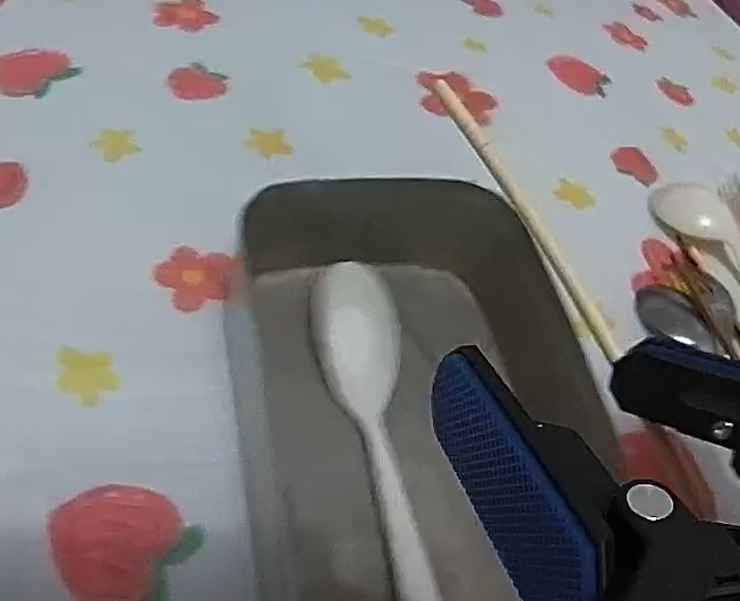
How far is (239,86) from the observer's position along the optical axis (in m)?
0.39

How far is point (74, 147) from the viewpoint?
32.4cm

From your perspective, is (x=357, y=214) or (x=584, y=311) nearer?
(x=357, y=214)

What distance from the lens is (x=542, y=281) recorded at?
0.28 metres

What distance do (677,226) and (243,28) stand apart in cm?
30.5

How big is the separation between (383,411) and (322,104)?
198mm

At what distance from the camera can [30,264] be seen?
276 millimetres

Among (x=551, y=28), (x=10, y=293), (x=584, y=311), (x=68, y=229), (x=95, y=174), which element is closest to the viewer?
(x=10, y=293)

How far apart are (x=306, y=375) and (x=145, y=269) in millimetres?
85

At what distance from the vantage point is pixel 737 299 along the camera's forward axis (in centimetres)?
38.3

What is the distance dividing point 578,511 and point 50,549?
192 mm

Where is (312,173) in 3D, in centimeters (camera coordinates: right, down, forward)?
(-3.0, -6.5, 35.6)

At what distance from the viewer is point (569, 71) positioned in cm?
49.0

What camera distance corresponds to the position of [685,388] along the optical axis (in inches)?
7.07

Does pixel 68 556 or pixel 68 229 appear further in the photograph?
pixel 68 229

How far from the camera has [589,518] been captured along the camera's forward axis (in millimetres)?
83

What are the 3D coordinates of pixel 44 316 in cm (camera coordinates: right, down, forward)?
(-13.1, 0.9, 26.4)

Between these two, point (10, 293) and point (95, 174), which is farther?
point (95, 174)

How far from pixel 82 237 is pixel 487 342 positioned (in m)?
0.19

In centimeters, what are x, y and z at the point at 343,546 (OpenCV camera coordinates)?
(-0.5, 8.8, 24.1)

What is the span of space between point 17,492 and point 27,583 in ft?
0.12

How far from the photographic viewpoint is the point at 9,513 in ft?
0.70

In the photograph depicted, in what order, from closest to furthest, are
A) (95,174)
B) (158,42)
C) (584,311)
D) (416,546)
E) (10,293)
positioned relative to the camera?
1. (416,546)
2. (10,293)
3. (95,174)
4. (584,311)
5. (158,42)
